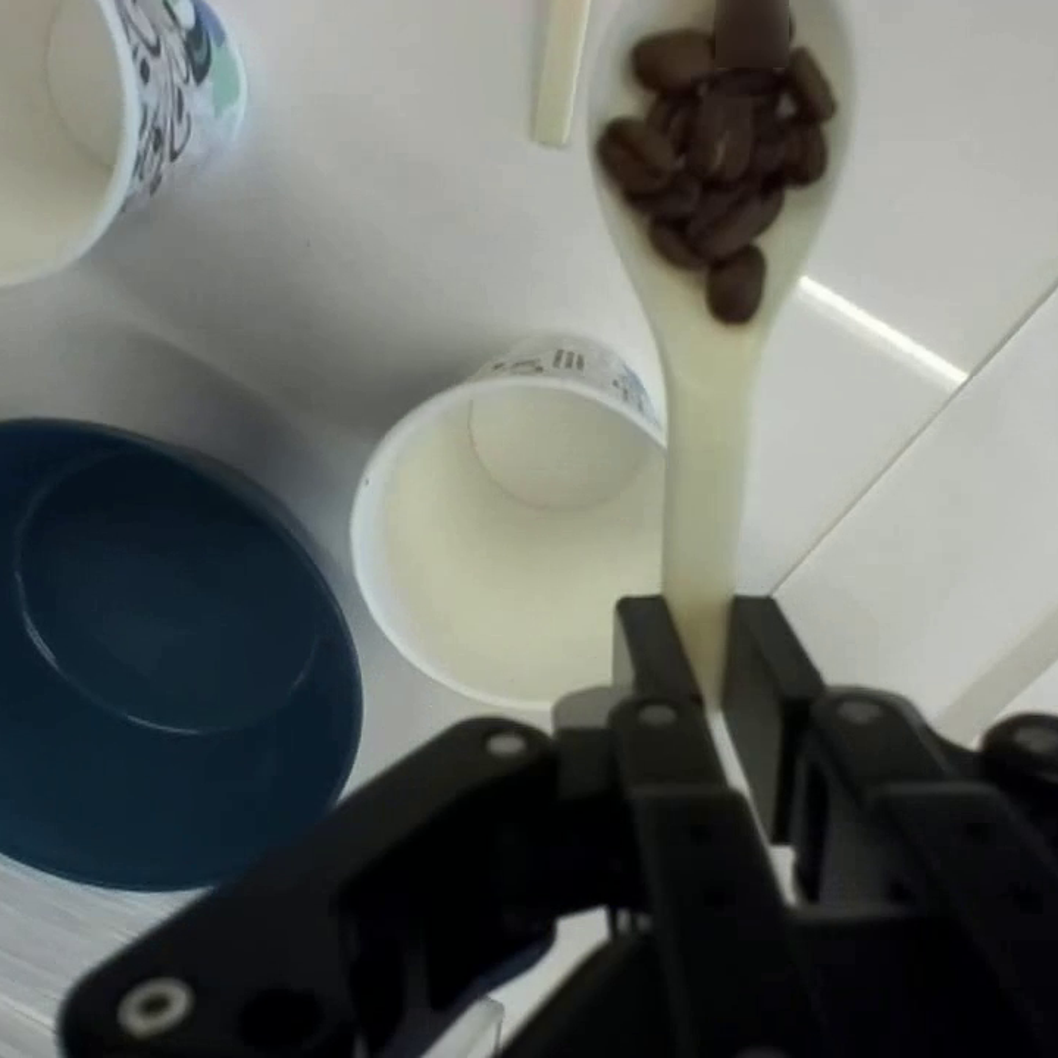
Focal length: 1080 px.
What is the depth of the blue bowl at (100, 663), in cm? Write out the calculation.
Actual size ≈ 15.2 cm
Edges: (32, 864), (158, 447)
Apparent size = √((158 - 32)² + (864 - 447)²) = 436 px
Depth = focal length × actual size / apparent size = 1080 × 15.2 / 436 = 37.7 cm
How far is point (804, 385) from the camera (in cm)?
35.1
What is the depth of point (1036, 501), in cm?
35.7
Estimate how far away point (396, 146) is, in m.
0.334
